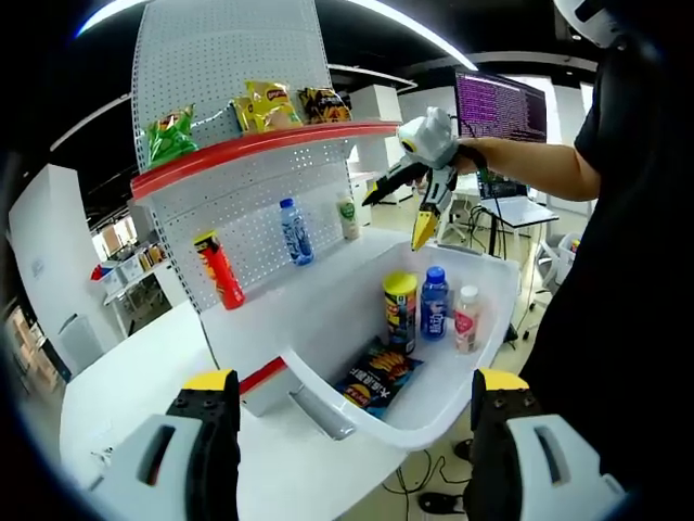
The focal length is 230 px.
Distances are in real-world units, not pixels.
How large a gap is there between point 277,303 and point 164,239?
376mm

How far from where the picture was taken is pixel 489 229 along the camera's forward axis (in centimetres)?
275.7

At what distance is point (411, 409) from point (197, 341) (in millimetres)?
775

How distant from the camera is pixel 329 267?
2.183 feet

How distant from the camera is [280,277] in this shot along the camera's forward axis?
0.663m

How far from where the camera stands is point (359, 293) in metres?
0.485

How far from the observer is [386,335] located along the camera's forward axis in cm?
56.9

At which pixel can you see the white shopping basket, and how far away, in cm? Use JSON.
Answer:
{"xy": [493, 288], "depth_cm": 42.5}

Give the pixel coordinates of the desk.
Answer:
[130, 402]

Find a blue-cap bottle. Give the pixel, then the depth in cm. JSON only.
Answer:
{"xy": [434, 303], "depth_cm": 47.6}

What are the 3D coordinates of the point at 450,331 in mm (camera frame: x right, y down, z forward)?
(257, 181, 556)

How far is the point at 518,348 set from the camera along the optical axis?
45.18 inches

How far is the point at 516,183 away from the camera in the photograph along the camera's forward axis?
2.938ft

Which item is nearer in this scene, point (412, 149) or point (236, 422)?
point (236, 422)

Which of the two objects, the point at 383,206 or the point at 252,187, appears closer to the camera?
the point at 252,187

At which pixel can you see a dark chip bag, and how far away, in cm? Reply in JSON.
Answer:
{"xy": [377, 379], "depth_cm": 42.9}

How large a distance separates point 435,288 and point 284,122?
49.6 cm

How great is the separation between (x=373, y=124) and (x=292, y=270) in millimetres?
481

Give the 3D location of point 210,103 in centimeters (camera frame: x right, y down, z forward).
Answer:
(-41.4, -46.2, 43.8)

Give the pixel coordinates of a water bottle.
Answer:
(292, 231)

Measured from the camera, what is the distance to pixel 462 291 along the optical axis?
43.7 cm

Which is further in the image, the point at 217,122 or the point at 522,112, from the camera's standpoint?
the point at 522,112

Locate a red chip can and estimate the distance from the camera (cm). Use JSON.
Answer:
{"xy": [222, 280], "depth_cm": 50.8}
